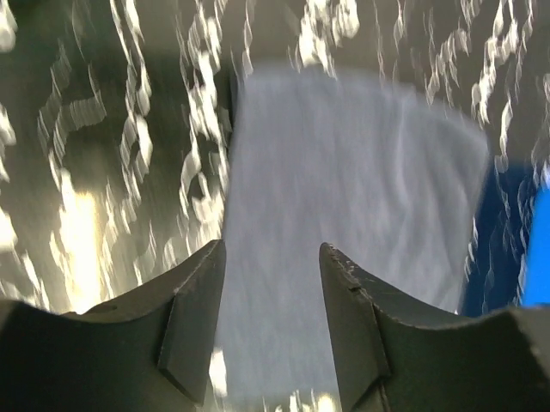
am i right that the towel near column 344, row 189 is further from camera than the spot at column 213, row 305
Yes
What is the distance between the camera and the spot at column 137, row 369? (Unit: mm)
60
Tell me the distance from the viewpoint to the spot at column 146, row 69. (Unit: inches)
10.7
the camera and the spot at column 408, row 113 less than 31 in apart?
Yes
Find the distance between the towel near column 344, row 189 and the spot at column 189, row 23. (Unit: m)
0.207
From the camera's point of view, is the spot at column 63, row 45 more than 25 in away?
No
